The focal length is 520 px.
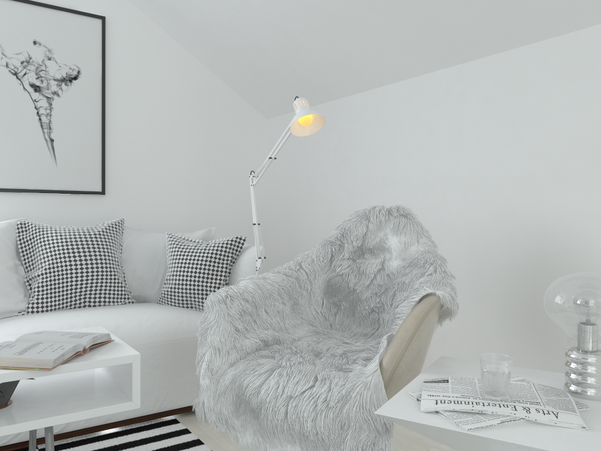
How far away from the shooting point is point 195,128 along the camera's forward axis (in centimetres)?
349

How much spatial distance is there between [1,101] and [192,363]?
1.79 m

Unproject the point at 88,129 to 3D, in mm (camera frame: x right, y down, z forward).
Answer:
(-1262, -571, 3095)

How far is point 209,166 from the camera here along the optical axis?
3.55m

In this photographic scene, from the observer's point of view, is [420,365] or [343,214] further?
[343,214]

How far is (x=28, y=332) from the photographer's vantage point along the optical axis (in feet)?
6.88

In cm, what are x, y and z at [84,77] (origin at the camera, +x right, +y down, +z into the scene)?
(-128, -88, 307)

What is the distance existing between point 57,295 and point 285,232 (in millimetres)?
1580

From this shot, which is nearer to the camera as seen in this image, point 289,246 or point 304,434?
point 304,434

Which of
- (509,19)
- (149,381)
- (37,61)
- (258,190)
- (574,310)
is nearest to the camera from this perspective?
(574,310)

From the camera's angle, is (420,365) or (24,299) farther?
(24,299)

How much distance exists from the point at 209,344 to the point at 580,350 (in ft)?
3.34

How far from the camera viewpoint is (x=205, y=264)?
260 centimetres

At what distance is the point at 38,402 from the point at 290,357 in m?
0.74

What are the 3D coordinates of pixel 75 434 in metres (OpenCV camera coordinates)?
(-0.91, 0.85, 2.11)

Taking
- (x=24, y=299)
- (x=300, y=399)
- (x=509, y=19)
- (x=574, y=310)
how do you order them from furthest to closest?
(x=24, y=299) → (x=509, y=19) → (x=300, y=399) → (x=574, y=310)

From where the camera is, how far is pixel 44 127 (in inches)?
117

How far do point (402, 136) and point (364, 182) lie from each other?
0.37 metres

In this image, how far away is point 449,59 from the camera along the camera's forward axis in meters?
2.39

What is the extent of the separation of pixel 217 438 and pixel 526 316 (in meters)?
1.36

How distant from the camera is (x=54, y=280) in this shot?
2456 mm

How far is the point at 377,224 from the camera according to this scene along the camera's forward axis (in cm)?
204

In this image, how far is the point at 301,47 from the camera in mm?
2833
